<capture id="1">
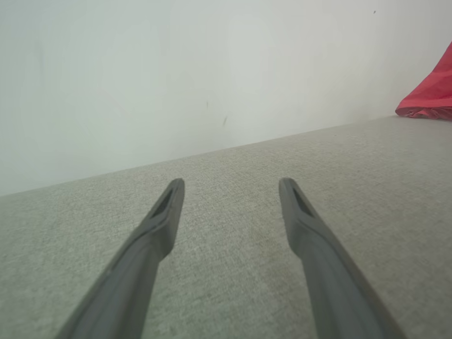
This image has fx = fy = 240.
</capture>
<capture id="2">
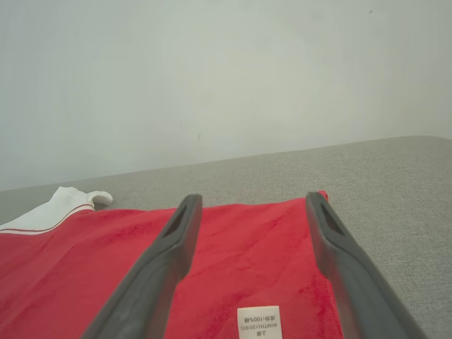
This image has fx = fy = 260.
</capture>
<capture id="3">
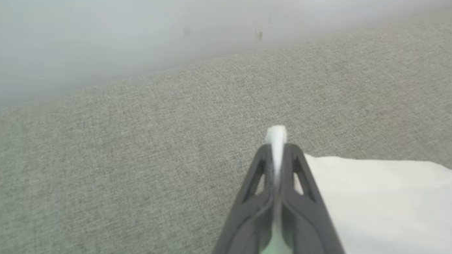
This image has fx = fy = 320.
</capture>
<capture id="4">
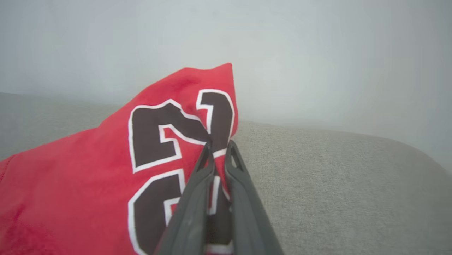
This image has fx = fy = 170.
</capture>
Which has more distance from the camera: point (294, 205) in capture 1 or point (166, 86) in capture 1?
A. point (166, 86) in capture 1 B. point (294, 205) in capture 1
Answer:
A
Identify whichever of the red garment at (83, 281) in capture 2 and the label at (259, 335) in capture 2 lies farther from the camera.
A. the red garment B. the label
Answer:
A
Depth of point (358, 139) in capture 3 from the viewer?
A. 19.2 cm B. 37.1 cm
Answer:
A
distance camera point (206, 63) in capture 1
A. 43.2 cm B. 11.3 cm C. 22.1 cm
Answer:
A
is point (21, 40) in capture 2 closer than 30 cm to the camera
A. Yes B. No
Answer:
B
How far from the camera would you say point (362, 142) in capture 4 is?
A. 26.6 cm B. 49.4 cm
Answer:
A
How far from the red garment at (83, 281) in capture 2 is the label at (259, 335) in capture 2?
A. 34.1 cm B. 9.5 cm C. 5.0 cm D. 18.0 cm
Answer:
D
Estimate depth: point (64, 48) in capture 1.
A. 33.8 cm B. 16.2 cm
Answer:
A
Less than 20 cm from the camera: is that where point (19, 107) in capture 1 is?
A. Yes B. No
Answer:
B
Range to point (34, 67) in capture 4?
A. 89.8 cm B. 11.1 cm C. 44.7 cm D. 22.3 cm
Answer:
C
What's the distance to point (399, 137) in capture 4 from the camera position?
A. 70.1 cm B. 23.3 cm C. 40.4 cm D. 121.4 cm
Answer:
C
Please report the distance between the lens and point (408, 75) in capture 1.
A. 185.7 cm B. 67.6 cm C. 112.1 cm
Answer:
B
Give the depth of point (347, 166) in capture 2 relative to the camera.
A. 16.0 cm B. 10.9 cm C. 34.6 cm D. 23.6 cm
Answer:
C
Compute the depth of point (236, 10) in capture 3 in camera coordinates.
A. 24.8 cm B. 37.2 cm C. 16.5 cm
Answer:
B
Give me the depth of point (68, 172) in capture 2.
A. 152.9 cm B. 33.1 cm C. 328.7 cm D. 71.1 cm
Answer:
D
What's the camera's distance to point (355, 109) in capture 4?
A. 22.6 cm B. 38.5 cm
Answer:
B
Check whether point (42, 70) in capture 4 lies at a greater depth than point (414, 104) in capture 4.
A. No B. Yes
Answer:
B
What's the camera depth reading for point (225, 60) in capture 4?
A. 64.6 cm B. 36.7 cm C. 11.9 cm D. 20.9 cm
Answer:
B
